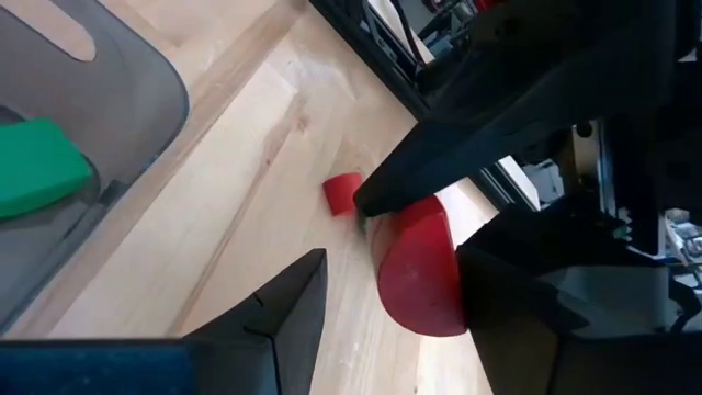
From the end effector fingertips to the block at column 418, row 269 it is 0.014 meters.
